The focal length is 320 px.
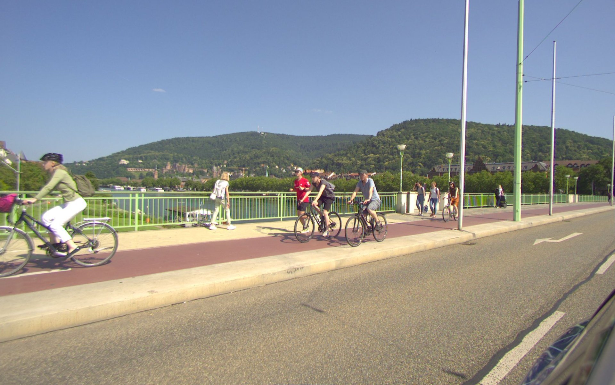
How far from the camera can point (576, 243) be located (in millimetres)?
9407

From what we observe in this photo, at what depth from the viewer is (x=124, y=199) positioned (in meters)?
8.46

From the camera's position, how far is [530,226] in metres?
13.7

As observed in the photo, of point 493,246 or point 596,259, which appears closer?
point 596,259

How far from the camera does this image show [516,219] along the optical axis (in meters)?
14.8

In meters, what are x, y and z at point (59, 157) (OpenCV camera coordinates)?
(-3.68, -0.46, 4.80)

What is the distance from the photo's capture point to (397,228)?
35.0 ft

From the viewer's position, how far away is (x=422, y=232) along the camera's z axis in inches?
388

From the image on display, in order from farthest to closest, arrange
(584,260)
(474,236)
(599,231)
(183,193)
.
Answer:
(599,231) > (474,236) > (183,193) > (584,260)

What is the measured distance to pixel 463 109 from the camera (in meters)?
10.9

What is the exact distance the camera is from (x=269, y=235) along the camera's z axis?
27.5 ft

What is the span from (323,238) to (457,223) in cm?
698

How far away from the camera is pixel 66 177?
15.6 ft

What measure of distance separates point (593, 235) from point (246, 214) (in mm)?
12235

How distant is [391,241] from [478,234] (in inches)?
165

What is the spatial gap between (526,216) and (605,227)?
296 cm

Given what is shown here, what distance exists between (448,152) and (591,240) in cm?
1063

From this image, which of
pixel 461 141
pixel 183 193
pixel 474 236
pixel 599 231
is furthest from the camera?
pixel 599 231

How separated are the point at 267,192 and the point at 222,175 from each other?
7.36 feet

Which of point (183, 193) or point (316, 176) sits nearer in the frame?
point (316, 176)

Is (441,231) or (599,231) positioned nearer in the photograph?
(441,231)

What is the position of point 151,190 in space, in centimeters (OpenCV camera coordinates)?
(-425, 5, 890)

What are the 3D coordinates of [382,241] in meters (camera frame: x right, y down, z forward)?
(2.02, 1.29, 8.12)
